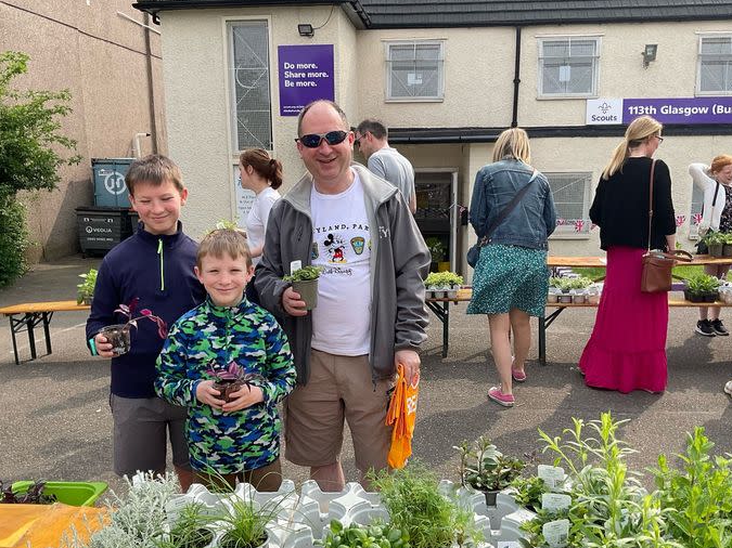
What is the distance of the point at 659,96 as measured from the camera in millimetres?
10926

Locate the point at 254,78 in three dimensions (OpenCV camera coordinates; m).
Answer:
(-1.96, -3.43, 10.16)

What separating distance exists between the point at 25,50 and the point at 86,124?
8.86 feet

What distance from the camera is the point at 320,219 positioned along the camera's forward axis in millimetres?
2637

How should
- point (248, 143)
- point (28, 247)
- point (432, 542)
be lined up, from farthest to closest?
point (28, 247), point (248, 143), point (432, 542)

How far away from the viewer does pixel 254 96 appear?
33.6 ft

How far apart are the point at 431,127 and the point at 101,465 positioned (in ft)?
29.9

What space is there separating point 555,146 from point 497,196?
7.43 m

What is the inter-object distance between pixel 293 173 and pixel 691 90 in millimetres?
7614

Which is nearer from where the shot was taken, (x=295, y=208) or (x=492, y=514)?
(x=492, y=514)

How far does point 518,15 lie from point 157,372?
1072 cm

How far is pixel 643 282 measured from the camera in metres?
4.58

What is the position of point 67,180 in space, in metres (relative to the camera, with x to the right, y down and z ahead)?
(-7.97, -2.51, 15.55)

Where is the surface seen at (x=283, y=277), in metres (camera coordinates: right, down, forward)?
(-0.37, 0.02, 2.64)

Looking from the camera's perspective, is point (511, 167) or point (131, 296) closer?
point (131, 296)

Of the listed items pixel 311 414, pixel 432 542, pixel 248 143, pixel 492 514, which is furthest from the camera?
pixel 248 143

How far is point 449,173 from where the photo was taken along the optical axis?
11.8 m

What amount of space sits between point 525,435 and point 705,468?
9.38 ft

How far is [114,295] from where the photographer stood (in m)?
2.53

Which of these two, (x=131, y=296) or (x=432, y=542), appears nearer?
(x=432, y=542)

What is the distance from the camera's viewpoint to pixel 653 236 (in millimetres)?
4677

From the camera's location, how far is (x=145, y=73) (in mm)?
20015

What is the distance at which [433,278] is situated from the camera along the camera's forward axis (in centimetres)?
633
